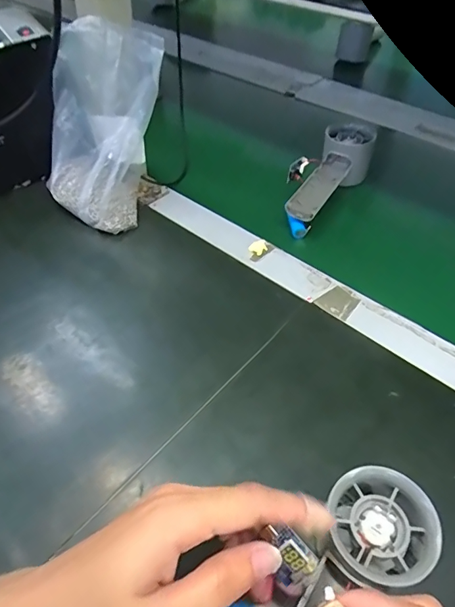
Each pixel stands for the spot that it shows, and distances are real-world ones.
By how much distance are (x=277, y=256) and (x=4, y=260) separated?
0.932 ft

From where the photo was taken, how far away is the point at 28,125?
46.2cm

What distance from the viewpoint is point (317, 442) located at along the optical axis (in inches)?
12.43

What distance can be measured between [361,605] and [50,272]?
376 mm

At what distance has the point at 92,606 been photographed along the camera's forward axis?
181mm

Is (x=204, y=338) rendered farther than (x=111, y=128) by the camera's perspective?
No

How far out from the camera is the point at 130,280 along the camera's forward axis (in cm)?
42.7

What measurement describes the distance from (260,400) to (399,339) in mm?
132

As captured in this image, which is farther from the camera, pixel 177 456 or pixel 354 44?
pixel 354 44

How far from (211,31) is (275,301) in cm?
158.1

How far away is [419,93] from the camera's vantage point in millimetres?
943

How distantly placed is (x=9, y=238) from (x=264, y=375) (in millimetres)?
320

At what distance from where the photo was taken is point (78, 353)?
0.36m

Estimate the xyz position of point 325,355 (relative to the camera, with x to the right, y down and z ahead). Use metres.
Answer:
(0.082, 0.043, 0.360)

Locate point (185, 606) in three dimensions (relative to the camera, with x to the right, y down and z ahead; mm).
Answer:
(-18, 130, 187)

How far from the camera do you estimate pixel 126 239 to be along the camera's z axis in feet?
1.51

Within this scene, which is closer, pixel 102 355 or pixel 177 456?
pixel 177 456

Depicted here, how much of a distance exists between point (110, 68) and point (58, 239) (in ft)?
0.58

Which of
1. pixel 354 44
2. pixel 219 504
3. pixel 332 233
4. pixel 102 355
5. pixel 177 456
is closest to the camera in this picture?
pixel 219 504

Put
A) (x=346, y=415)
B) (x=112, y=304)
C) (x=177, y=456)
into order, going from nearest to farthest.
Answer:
1. (x=177, y=456)
2. (x=346, y=415)
3. (x=112, y=304)

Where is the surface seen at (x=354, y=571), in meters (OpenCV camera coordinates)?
(0.064, 0.135, 0.219)

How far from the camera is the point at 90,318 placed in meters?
0.40

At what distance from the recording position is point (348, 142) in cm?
50.1
